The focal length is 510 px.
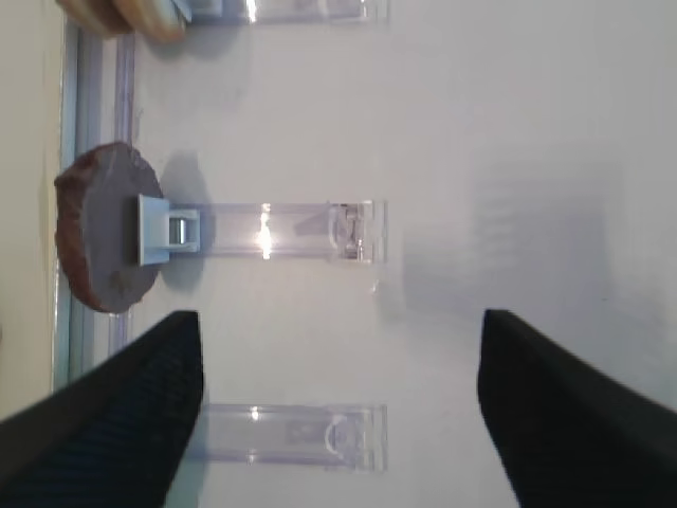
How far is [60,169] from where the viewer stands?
34.0 cm

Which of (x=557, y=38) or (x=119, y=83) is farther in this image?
(x=119, y=83)

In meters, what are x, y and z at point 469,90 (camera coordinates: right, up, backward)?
(0.078, 0.090, -0.316)

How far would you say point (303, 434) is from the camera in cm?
32.6

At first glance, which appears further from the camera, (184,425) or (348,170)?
(348,170)

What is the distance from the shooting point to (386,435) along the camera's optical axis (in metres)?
0.321

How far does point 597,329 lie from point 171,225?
0.258 meters

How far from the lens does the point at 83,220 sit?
0.244 metres

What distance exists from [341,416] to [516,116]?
213 mm

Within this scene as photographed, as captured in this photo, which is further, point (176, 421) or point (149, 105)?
point (149, 105)

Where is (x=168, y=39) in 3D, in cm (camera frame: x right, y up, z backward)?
(-10.1, 11.6, -30.4)

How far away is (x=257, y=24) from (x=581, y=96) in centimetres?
20.4

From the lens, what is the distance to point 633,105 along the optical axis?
0.306 m

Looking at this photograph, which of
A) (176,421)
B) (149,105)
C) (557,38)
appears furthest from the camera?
(149,105)

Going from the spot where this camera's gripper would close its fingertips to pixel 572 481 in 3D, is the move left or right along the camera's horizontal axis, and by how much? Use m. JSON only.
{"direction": "right", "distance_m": 0.035}

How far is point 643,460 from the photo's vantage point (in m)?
0.062

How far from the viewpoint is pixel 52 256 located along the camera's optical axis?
13.35 inches

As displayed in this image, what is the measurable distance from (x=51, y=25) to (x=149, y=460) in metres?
0.348

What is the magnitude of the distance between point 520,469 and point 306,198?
24.4 cm

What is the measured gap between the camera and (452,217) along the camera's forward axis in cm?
31.8

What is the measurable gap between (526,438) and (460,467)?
24.5 centimetres

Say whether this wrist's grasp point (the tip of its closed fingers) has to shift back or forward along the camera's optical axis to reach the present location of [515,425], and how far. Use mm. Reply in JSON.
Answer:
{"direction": "back", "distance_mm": 21}

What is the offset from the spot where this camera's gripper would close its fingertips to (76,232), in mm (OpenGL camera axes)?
(-123, 28, -120)

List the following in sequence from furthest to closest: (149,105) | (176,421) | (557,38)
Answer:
(149,105) → (557,38) → (176,421)

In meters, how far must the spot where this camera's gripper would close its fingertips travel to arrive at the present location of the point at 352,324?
0.204

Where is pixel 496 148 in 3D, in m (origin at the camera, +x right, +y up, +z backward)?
(0.094, 0.054, -0.315)

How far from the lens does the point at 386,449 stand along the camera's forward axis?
1.053 ft
